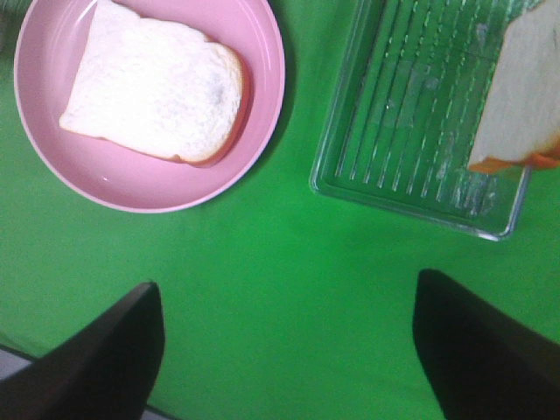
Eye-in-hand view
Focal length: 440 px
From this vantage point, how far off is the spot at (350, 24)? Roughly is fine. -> 13 inches, roughly.
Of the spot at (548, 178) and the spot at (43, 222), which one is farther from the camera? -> The spot at (43, 222), it's more distant.
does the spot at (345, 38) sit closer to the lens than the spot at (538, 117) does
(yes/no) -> No
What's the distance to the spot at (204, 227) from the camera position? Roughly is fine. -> It's roughly 14 inches from the lens.
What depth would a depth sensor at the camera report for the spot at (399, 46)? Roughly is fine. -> Roughly 13 inches from the viewpoint.
